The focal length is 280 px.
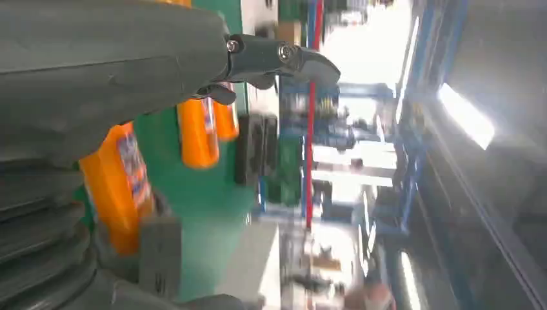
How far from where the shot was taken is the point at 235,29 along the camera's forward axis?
798mm

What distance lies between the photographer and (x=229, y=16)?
744mm
